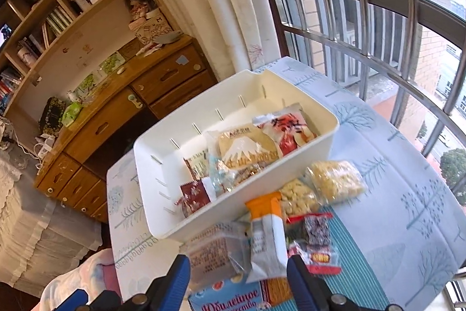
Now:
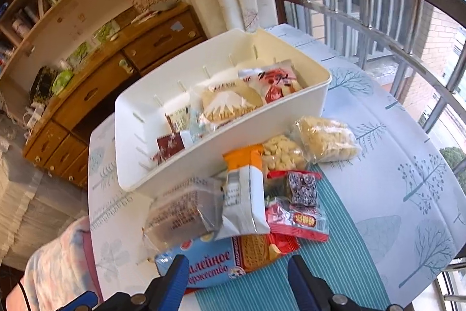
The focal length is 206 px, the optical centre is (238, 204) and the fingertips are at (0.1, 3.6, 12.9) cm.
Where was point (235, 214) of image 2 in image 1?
[263, 260]
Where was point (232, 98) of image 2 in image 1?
[248, 144]
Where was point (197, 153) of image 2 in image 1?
[223, 204]
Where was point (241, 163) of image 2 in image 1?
[263, 212]
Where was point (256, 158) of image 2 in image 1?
[276, 205]
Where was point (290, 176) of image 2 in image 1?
[306, 220]
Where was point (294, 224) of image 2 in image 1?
[312, 263]
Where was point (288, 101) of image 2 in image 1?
[302, 152]
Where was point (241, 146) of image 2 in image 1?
[261, 194]
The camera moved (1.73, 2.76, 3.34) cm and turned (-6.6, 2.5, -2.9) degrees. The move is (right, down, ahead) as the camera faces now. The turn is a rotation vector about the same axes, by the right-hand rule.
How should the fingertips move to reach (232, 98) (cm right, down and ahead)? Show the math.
Same point in image 1: (248, 144)
Lens distortion: too large to triangulate
Depth ≈ 30.0 cm
Right of the camera ≈ -1.0 cm
Down from the camera ≈ -17.1 cm
Offset = (right, down, depth) − fingertips = (-1.0, -17.1, 30.0) − (0.1, 3.6, 12.9) = (-1.1, -20.7, 17.1) cm
If I closed now, would that point be between the fingertips? no
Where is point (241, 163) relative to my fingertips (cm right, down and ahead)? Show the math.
Same point in image 1: (263, 212)
Lens distortion: small
With the camera's turn undone = (263, 212) rotated by (6.6, -2.5, 2.9) degrees = (254, 189)
Shift in y = 189 − 163 = 26 px
Pixels from centre = 189 − 204 = -15 px
Depth = (focal length × move down − pixels from centre × move ahead) ÷ shift = (206 × 2.76 − (-15) × 3.34) ÷ 26 = (568.56 − (-50.1)) ÷ 26 = 618.66 ÷ 26 = 23.8 cm
Right of the camera = (x − centre x) × depth ÷ focal length = (241 − 238) × 23.8 ÷ 206 = 0.3 cm
Down from the camera = (y − centre y) × depth ÷ focal length = (163 − 204) × 23.8 ÷ 206 = -4.7 cm
Offset = (right, down, depth) − fingertips = (0.3, -4.7, 23.8) − (0.1, 3.6, 12.9) = (0.2, -8.3, 10.9) cm
If I closed now, would that point be between the fingertips? no
